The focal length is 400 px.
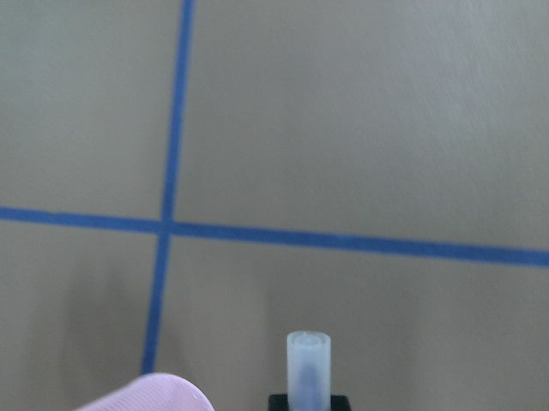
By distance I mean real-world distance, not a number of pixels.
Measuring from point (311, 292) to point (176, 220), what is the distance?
106 millimetres

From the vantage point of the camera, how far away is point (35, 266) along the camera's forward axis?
29.5cm

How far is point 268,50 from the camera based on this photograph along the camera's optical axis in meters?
0.276

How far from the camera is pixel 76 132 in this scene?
0.301 meters

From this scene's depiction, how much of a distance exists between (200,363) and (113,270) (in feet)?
0.297

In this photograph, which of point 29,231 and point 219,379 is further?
point 29,231

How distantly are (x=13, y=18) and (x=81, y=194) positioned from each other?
0.530ft

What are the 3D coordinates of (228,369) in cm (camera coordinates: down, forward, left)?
(11.0, 26.3, 3.1)

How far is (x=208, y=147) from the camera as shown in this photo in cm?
27.7

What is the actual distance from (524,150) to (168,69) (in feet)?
0.805

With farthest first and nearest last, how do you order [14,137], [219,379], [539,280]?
[14,137], [219,379], [539,280]

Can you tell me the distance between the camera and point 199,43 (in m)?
0.286

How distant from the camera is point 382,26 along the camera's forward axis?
0.265m

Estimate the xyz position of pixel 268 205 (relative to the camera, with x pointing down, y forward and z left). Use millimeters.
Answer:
(1, 267, 4)

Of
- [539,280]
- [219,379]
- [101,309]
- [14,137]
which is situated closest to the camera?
[539,280]

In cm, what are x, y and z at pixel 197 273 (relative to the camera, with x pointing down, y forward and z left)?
(4.8, 27.3, 5.3)

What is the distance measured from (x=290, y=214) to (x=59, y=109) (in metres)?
0.198

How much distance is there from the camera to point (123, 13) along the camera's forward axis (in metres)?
0.301

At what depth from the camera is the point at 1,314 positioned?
0.975ft

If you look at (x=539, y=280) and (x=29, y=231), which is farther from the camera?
(x=29, y=231)

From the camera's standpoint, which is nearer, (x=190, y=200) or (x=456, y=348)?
(x=456, y=348)

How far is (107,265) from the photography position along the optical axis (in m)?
0.285

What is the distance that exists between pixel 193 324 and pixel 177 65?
0.609 ft
